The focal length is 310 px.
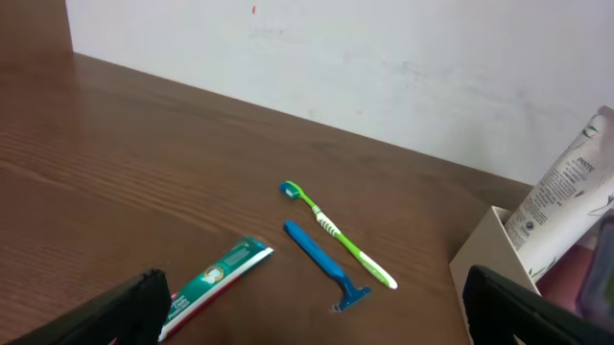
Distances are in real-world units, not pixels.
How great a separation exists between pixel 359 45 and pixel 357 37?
1.3 centimetres

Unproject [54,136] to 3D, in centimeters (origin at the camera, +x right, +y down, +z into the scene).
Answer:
(-32.2, -4.7, 38.8)

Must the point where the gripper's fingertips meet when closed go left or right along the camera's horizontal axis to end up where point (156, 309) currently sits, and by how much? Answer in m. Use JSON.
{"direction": "left", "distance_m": 0.043}

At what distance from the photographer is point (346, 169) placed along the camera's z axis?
1.624ft

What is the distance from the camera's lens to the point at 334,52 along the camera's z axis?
546mm

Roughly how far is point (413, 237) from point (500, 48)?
354 mm

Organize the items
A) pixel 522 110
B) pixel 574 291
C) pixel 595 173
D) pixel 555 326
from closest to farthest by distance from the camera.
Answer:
pixel 555 326 → pixel 595 173 → pixel 574 291 → pixel 522 110

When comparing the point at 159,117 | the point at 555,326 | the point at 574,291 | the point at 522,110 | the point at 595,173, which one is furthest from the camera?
the point at 522,110

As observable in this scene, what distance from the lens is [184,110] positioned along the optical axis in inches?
20.80

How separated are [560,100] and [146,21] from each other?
0.749 metres

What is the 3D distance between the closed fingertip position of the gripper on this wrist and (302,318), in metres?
0.192

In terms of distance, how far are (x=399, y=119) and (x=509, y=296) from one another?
54.7cm

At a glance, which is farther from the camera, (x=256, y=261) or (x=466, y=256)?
(x=466, y=256)

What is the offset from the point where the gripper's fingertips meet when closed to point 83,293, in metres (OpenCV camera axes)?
(-0.174, 0.059, 0.143)

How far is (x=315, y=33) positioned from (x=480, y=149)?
1.241 feet

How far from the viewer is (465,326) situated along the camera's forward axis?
0.981 ft

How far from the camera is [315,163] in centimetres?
48.8

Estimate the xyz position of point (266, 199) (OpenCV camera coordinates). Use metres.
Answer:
(-0.054, 0.033, 0.385)

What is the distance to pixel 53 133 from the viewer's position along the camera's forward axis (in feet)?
1.288

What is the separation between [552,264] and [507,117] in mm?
370

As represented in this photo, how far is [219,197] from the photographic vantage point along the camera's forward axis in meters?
0.368

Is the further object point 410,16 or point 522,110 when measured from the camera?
point 522,110

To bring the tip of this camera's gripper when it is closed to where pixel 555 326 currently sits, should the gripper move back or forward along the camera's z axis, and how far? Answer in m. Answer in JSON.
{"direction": "back", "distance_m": 0.034}

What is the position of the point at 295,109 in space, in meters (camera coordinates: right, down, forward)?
(-0.027, -0.125, 0.613)

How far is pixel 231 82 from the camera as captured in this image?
60.5 centimetres

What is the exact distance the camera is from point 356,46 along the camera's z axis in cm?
53.6
